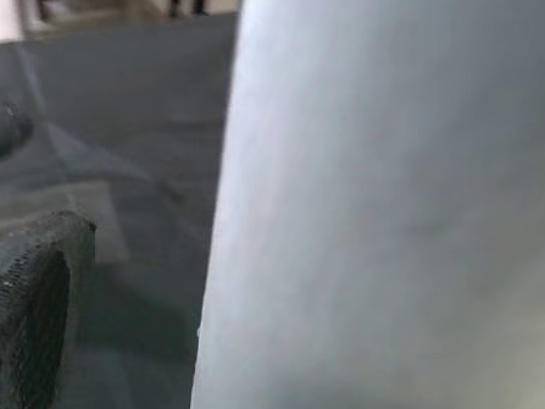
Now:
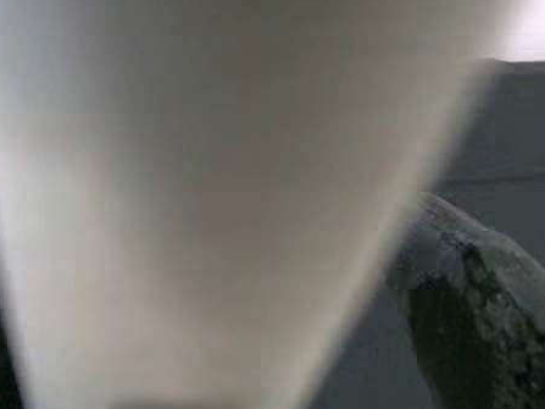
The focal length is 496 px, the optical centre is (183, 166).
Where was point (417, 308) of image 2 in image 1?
on the gripper
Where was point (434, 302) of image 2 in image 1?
on the gripper
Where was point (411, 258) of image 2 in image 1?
on the gripper
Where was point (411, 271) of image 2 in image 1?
on the gripper
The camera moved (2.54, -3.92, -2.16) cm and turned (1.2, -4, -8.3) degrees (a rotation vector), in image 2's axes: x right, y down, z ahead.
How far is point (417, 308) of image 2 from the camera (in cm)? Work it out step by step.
Same point in image 1: it moves with the camera, so can't triangulate
Depth by eye ~ 7.7 cm
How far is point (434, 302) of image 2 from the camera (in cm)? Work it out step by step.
Same point in image 1: it moves with the camera, so can't triangulate
Depth by eye ~ 7.3 cm
